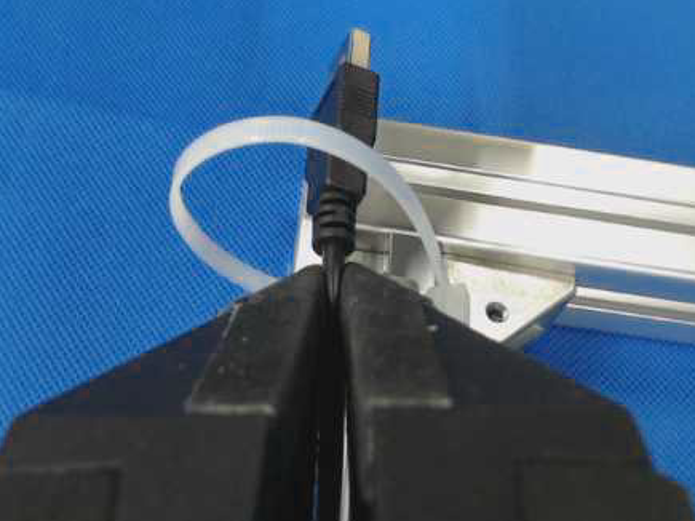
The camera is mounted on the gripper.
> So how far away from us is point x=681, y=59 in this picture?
290 mm
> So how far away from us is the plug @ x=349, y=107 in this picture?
168 mm
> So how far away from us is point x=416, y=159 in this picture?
219 mm
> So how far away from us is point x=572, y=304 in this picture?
225 mm
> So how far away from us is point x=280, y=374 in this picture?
106 mm
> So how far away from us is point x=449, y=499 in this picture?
80 mm
